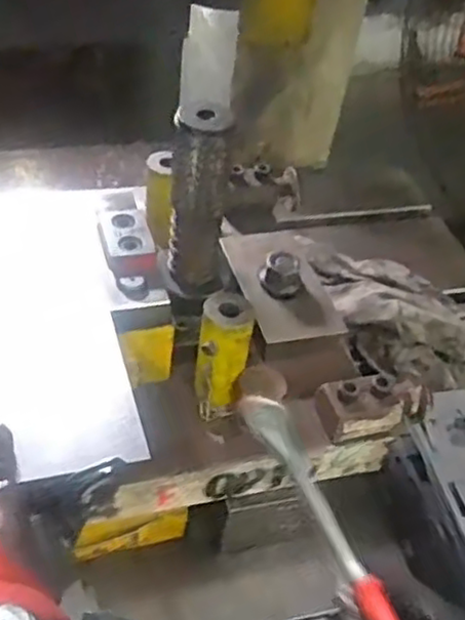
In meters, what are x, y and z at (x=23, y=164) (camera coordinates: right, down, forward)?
(-0.419, -0.284, 1.440)

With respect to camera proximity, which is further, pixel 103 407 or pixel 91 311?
pixel 91 311

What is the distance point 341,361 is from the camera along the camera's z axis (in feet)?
2.130

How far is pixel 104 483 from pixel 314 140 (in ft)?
2.625

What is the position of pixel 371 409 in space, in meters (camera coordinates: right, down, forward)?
(0.114, 0.084, 0.577)

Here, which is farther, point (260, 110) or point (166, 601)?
point (260, 110)

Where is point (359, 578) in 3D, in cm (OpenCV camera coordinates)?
(6.9, 14.5, 36.5)

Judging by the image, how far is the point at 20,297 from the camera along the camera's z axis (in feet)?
1.785

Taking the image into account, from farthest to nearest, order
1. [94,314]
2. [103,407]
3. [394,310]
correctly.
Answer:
1. [394,310]
2. [94,314]
3. [103,407]

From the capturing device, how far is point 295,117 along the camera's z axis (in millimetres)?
1066

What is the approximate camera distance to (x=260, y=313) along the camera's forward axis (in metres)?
0.661

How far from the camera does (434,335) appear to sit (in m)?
0.817

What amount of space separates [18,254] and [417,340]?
1.513ft

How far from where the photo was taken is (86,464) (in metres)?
0.428

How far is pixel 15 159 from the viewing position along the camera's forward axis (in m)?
1.455

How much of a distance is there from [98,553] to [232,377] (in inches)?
7.59

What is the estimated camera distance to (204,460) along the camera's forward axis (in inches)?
21.89

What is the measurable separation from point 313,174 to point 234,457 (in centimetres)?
68.4

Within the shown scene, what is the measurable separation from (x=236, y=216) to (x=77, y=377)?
39.0cm

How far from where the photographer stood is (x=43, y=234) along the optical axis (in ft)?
1.982

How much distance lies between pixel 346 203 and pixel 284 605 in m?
0.733

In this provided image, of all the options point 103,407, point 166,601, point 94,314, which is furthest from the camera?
point 166,601

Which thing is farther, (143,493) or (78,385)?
(143,493)
